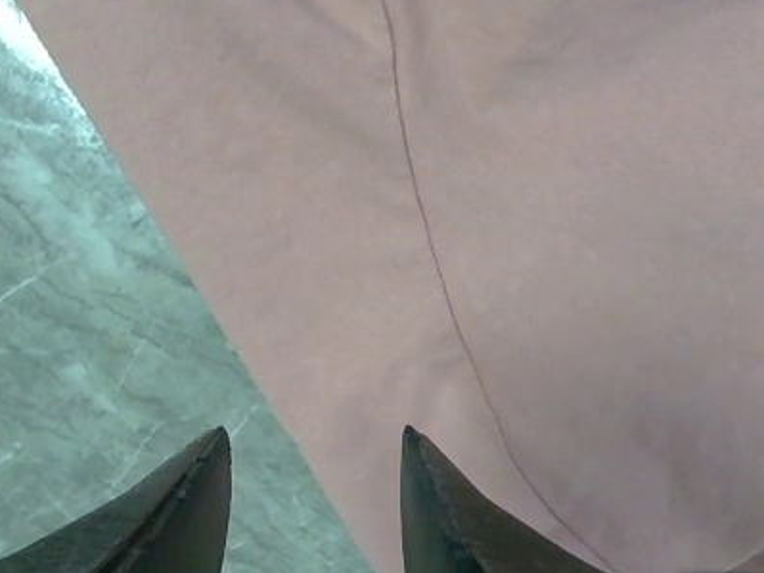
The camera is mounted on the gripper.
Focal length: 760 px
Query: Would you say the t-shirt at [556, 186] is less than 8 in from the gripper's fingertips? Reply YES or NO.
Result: YES.
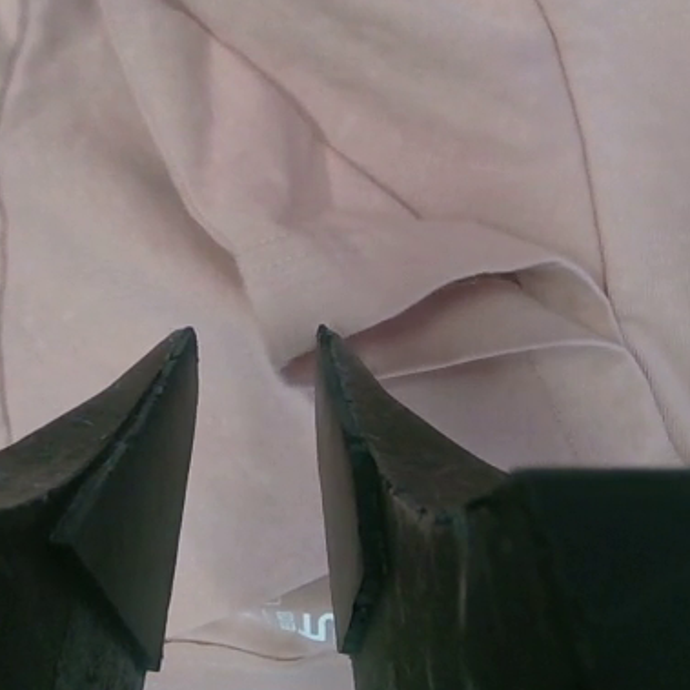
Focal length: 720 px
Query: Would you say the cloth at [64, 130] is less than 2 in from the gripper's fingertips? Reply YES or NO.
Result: NO.
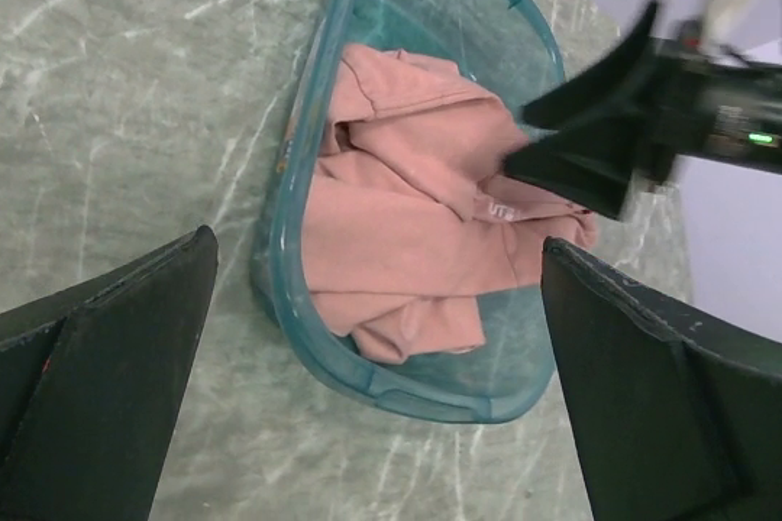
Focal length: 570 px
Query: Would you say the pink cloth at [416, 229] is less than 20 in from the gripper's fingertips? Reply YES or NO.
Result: YES.
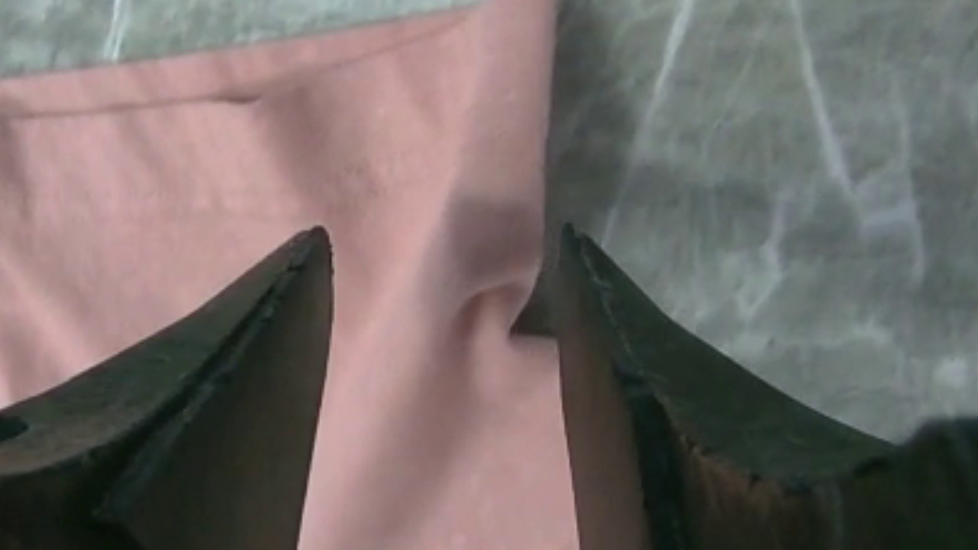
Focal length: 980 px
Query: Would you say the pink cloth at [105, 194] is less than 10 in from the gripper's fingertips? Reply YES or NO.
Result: YES.
